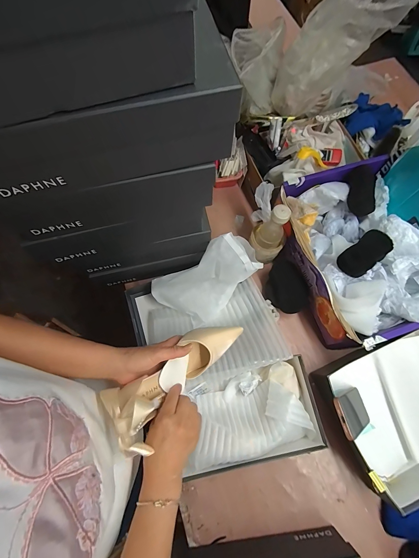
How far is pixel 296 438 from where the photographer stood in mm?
548

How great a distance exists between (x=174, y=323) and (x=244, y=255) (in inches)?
9.06

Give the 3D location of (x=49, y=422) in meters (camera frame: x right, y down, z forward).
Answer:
(-0.162, 0.145, 0.258)

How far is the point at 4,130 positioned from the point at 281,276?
57.6 cm

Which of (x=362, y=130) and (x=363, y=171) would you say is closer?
(x=363, y=171)

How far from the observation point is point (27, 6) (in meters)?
0.18

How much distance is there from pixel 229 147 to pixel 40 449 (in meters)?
0.38

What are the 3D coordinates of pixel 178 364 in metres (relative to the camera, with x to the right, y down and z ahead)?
(-0.056, 0.153, 0.454)

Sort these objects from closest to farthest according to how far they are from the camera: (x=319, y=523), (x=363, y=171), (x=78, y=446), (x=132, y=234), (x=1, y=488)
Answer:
(x=1, y=488) → (x=78, y=446) → (x=132, y=234) → (x=319, y=523) → (x=363, y=171)

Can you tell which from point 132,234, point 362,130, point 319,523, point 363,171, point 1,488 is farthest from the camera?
point 362,130

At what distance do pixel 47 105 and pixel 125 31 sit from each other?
92mm

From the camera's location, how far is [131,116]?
24.7 centimetres

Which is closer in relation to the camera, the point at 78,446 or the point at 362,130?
the point at 78,446

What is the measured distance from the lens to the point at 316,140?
758mm

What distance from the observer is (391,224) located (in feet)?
1.84

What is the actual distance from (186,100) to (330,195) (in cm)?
47.8

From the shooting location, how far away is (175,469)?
0.36 meters

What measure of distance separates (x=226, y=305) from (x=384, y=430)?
1.445 feet

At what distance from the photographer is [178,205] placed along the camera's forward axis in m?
0.41

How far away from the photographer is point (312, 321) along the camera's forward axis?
66.8 cm

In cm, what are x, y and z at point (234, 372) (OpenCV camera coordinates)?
(5.2, 19.5, 53.0)

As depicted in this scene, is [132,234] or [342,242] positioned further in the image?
[342,242]

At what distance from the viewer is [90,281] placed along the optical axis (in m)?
1.41
